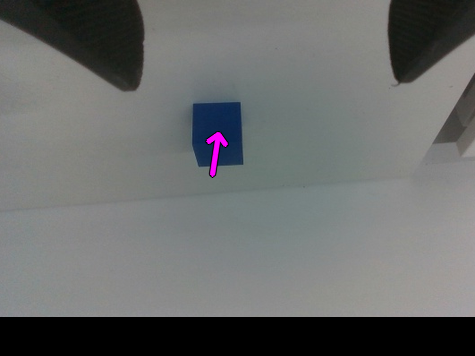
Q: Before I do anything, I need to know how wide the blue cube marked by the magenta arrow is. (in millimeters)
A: 49 millimetres
